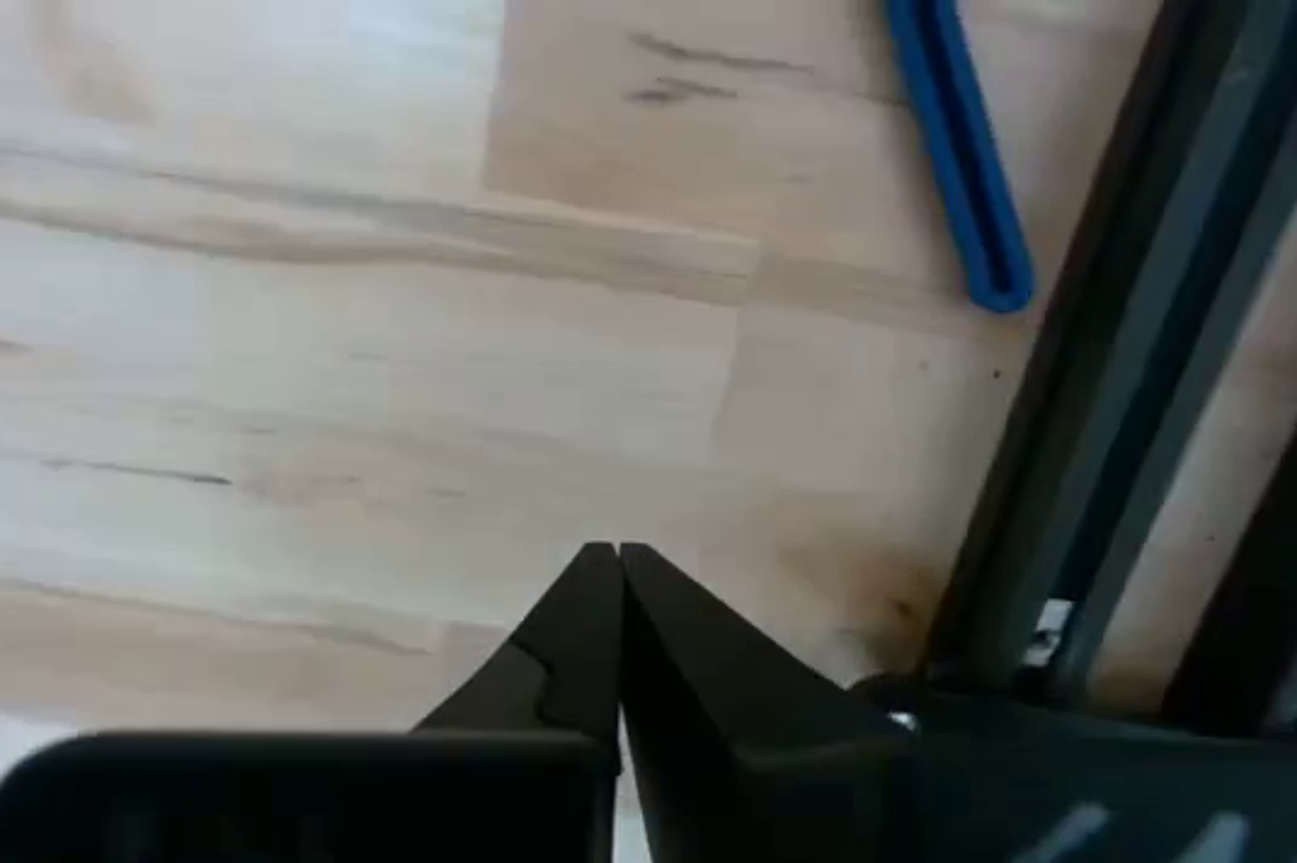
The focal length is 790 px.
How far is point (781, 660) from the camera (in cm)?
7.1
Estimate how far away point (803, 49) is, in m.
0.133
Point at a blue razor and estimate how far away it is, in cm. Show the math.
Location: (958, 134)
Endpoints: (931, 161), (996, 143)
Apparent size = √((996 − 931)² + (161 − 143)²) = 67 px
Actual size ≈ 1.1 cm
Depth = focal length × actual size / apparent size = 790 × 1.1 / 67 = 13.0 cm
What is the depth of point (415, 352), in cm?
15.1
